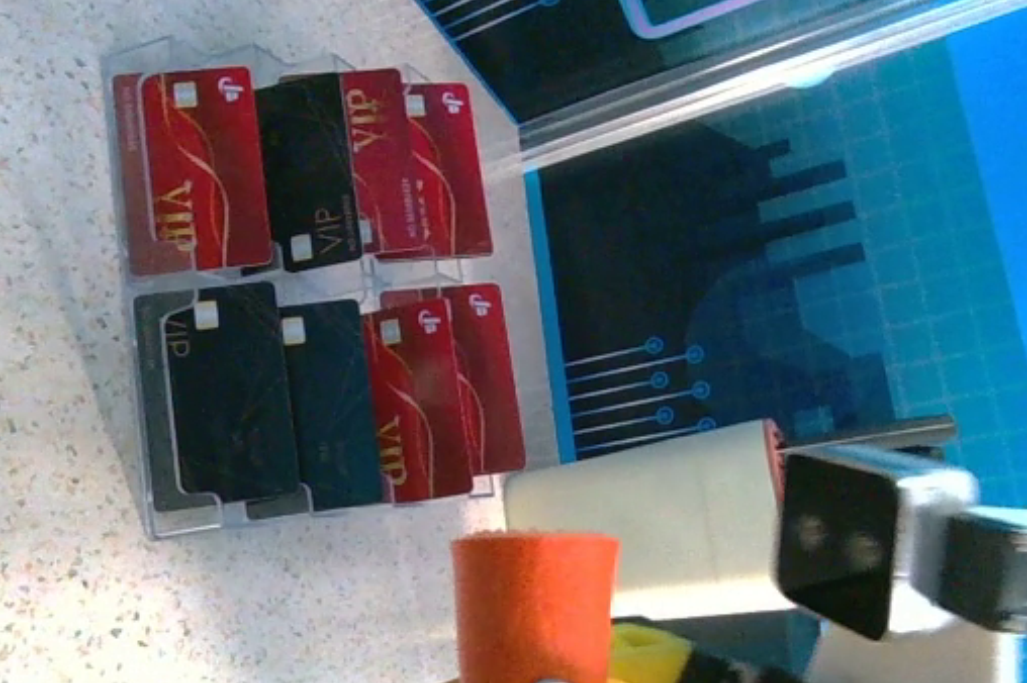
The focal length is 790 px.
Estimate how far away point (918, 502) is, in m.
0.178
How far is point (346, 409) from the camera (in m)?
0.320
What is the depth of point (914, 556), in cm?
18.0
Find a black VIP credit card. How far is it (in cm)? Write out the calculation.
Position in the image: (227, 374)
Opposite edges: (217, 287), (241, 500)
Apparent size = √((241 − 217)² + (500 − 287)²) = 214 px
Real size ≈ 8.4 cm
Depth = focal length × real size ÷ apparent size = 790 × 8.4 ÷ 214 = 31.0 cm
